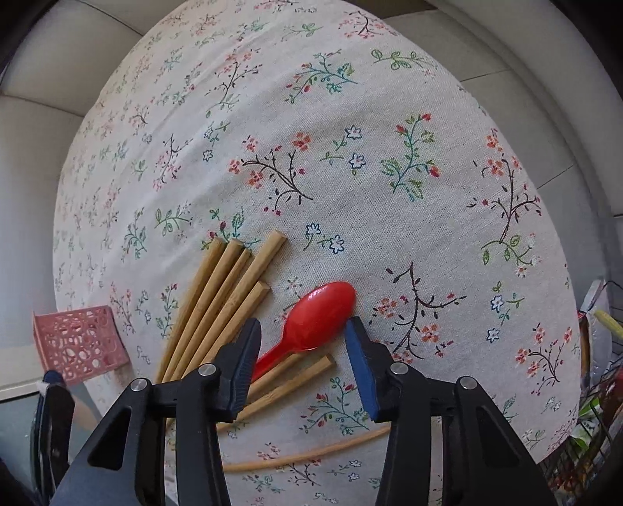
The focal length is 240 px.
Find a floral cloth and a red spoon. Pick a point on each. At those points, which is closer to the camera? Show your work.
Floral cloth: pixel (247, 118), depth: about 14.0 cm
Red spoon: pixel (314, 320), depth: about 11.7 cm
Depths: 11.7 < 14.0
Answer: red spoon
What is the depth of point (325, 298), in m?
0.118
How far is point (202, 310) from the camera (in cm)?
15.1
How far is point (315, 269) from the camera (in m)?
0.130
